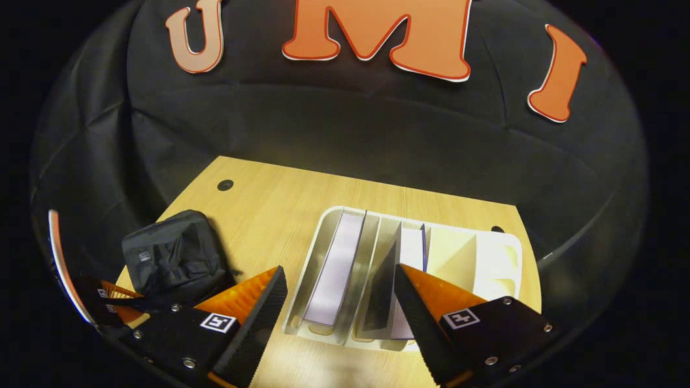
Question: the depth at the bookshelf @ x=483, y=264?
Answer: Approx. 24.6 cm.

Question: Distance of point x=407, y=48 from the lens?
Answer: Approx. 26.4 cm.

Question: Next: point x=217, y=208 or point x=510, y=142, which is closer to the camera?
Answer: Point x=510, y=142.

Question: How distant is the bookshelf @ x=483, y=264 from point x=510, y=142?
Answer: Approx. 33.6 cm.

Question: Give me the depth of point x=298, y=268.
Answer: Approx. 40.3 cm.

Question: Is the camera closer to point x=434, y=169 than to point x=464, y=155? (yes/no)
Answer: No.

